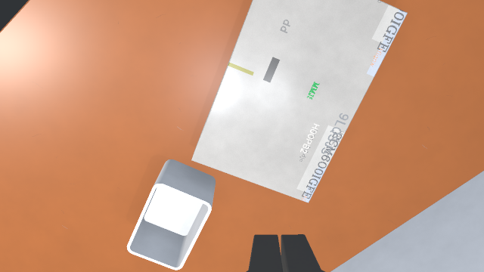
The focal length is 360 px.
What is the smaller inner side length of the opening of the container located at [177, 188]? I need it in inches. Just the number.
2.7
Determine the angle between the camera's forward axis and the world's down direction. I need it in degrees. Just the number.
19
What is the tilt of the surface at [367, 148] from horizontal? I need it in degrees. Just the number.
0
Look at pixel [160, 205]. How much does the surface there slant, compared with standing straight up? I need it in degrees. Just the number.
90
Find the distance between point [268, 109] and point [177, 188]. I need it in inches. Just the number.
5.6
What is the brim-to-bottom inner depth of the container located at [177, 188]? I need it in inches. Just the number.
2.7
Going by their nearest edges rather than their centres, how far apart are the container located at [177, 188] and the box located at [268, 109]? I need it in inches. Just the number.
1.1
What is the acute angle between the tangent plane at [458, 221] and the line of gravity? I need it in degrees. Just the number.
0
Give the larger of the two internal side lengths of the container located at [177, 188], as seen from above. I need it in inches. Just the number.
4.0
